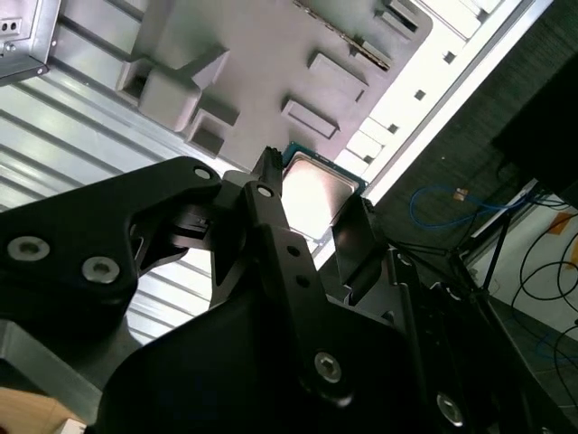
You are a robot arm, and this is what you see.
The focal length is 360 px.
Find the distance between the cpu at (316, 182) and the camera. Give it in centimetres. 14.6 cm
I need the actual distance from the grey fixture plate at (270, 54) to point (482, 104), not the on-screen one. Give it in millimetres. 1080 mm
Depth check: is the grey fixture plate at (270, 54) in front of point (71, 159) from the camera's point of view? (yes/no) Yes
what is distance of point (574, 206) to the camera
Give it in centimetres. 92.0 cm
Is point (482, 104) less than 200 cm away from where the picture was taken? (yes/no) Yes
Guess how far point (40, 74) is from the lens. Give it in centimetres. 32.6 cm
